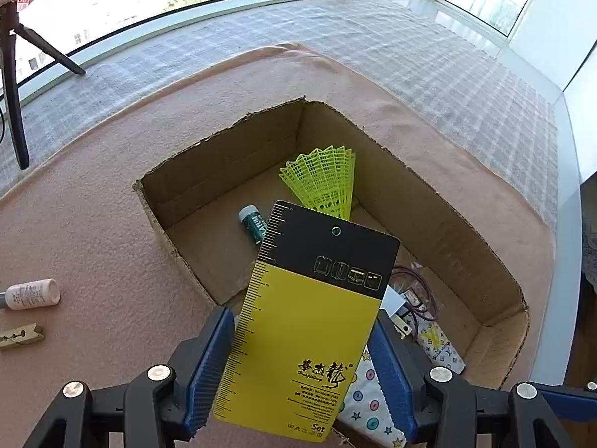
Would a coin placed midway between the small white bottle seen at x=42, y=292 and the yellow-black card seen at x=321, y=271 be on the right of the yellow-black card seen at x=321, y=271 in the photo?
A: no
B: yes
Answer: A
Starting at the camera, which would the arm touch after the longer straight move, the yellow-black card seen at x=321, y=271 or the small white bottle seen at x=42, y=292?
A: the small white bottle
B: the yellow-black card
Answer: A
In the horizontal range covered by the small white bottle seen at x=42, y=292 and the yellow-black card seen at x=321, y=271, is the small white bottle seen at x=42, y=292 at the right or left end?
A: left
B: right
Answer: A
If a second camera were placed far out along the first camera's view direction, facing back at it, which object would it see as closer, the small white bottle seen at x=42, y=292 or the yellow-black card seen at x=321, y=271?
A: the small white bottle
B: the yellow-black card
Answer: A
